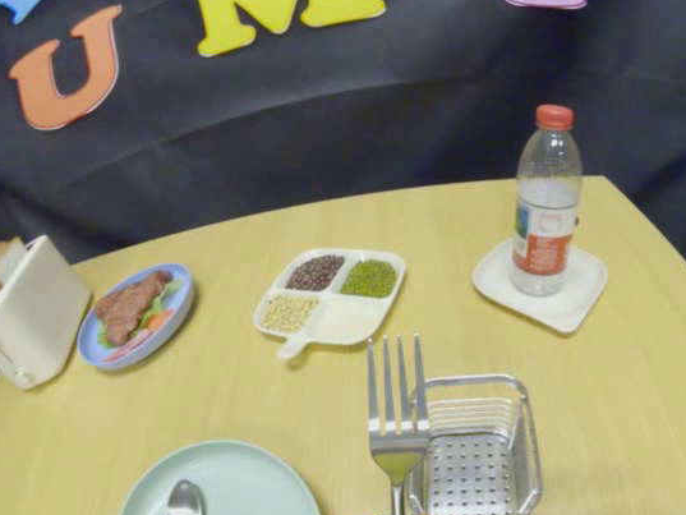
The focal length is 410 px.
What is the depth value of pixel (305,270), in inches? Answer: Roughly 20.5 in.
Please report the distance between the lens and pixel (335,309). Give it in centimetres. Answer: Roughly 44.4 cm.
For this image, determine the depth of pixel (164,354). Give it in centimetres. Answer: Roughly 46.4 cm.
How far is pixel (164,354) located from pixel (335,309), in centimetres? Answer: Roughly 22.6 cm.
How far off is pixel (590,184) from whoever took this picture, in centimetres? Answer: Roughly 60.5 cm.
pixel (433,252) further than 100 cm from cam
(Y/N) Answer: N.
